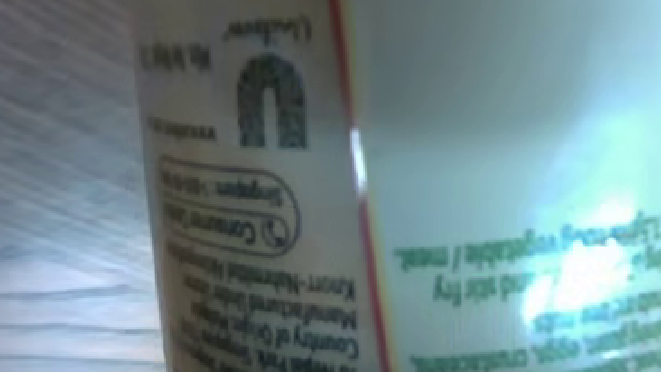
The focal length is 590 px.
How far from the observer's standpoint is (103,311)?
19.9cm

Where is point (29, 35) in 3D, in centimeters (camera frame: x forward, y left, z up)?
(15.8, 7.2, 3.6)

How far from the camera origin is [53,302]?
19.4 centimetres

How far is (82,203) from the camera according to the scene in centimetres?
18.1

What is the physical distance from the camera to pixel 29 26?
157mm

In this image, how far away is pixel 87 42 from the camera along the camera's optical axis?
16.1cm

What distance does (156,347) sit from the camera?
0.210 metres

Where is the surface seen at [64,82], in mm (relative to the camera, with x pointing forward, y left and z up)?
(165, 67, 26)

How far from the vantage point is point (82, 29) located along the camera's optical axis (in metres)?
0.160

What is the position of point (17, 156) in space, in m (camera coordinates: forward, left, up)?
(0.171, 0.083, 0.007)

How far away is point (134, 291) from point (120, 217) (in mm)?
28

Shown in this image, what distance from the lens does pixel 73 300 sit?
7.67 inches

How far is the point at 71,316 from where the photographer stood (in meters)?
0.197
